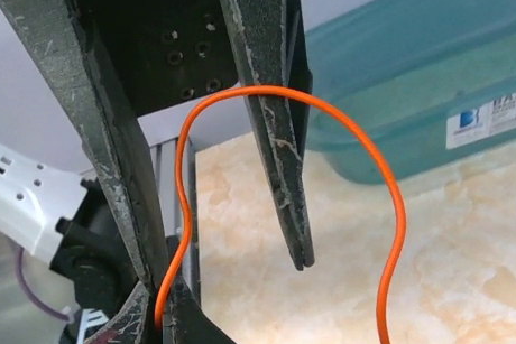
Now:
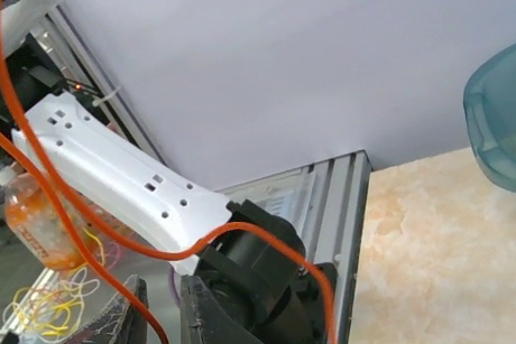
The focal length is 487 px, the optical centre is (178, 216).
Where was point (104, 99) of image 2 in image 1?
out of view
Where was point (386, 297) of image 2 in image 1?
[227, 257]
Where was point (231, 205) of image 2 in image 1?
[85, 182]
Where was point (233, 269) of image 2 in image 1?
[99, 241]
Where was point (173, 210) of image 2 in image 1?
[28, 191]
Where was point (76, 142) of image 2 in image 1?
out of view
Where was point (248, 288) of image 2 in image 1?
[110, 260]
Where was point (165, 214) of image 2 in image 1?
[20, 196]
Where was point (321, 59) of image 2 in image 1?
hidden
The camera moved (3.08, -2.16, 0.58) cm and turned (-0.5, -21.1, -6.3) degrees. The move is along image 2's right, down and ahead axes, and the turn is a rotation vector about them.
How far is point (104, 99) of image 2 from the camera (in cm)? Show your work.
In image 1: out of view, so can't triangulate
Depth ≈ 70.6 cm
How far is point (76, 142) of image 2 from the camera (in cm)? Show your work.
In image 1: out of view, so can't triangulate
Depth ≈ 41.0 cm
